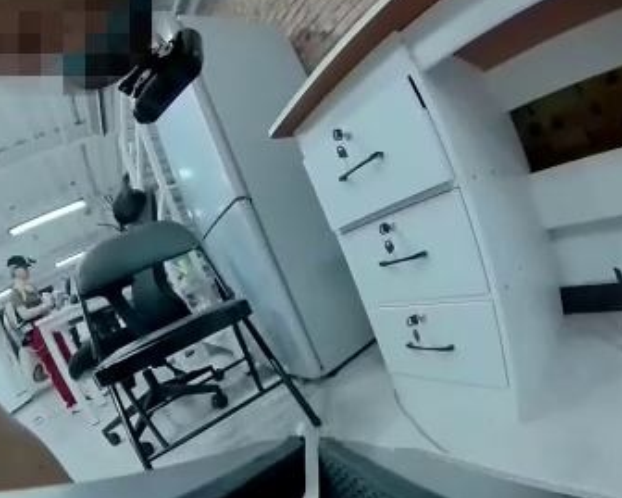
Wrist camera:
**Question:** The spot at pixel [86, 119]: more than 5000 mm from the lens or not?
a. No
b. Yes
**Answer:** a. No

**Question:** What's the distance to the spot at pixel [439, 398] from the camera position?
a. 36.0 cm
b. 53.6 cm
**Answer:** b. 53.6 cm

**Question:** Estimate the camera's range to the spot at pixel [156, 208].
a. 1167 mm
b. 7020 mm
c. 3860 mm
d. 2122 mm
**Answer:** a. 1167 mm

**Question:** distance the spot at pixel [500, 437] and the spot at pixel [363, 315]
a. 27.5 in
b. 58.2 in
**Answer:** a. 27.5 in

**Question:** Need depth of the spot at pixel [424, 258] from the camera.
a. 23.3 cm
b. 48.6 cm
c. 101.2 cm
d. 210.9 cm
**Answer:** b. 48.6 cm

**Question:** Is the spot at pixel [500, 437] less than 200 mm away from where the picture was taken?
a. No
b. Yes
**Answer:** a. No

